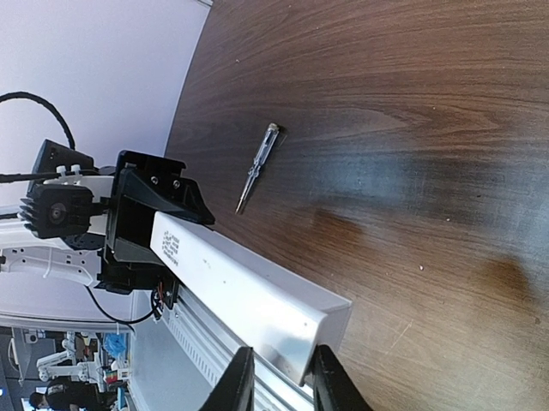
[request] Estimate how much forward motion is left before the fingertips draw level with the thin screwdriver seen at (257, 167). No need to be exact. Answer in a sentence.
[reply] Ignoring sideways offset, the thin screwdriver seen at (257, 167) is ahead of the fingertips along the gripper's pointing direction by 30 centimetres.
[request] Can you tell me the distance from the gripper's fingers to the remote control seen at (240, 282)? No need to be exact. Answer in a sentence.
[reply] Right now, the remote control seen at (240, 282) is 4 centimetres from the gripper tips.
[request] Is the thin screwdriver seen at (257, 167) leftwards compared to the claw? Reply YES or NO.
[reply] YES.
